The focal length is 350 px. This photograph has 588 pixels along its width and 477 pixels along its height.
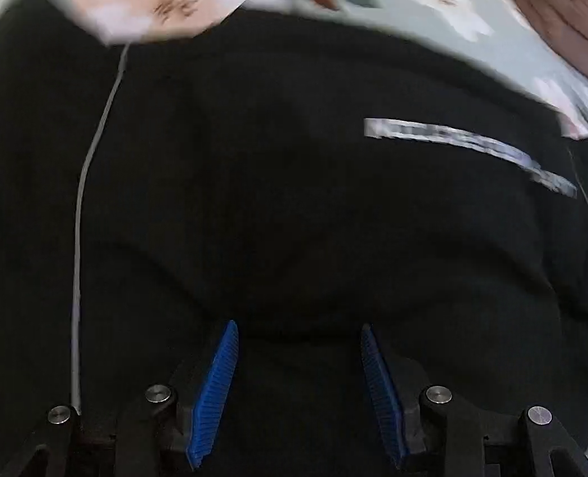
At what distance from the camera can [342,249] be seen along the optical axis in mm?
125

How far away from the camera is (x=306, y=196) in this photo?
126mm

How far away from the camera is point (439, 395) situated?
0.240ft

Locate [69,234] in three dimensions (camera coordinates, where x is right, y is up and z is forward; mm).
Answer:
(-90, 1, 118)

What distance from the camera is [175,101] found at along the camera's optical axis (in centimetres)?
14.1

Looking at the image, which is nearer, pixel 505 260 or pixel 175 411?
pixel 175 411

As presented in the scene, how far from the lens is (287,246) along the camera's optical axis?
12.4 centimetres

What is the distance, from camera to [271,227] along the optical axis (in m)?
0.125

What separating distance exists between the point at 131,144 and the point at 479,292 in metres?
0.160

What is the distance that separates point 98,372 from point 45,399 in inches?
1.03

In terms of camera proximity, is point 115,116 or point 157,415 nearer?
point 157,415

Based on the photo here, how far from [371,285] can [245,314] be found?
4.7 centimetres

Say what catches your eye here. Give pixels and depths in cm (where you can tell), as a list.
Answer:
- large black garment [281, 203]: 12.5 cm
- white printed strip [467, 144]

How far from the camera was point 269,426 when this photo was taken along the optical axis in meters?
0.109

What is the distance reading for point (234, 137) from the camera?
0.430 feet

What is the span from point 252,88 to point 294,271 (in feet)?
0.255

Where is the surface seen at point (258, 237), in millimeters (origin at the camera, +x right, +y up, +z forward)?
(-13, 0, 125)
